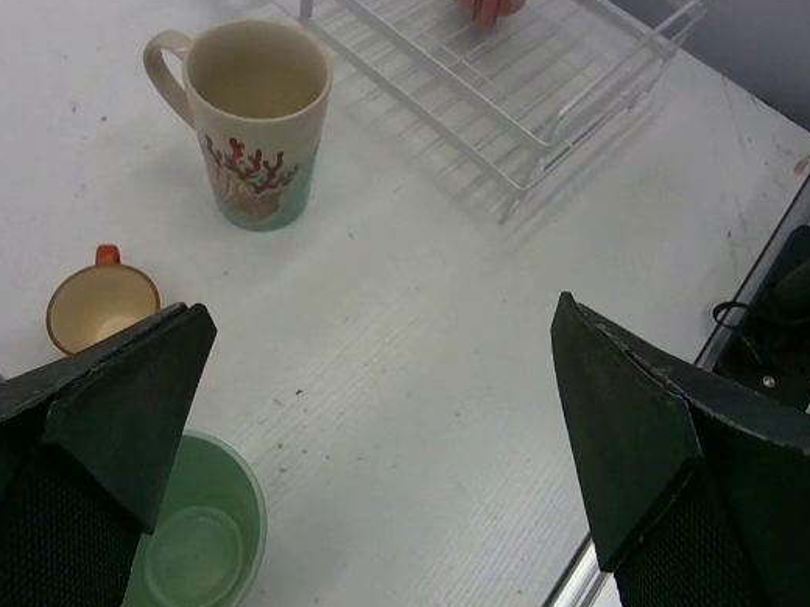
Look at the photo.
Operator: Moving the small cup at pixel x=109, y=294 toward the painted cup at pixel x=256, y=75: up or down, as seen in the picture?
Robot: Up
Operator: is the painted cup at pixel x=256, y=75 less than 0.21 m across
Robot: Yes
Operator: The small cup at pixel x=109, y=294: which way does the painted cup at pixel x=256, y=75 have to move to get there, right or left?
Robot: Left
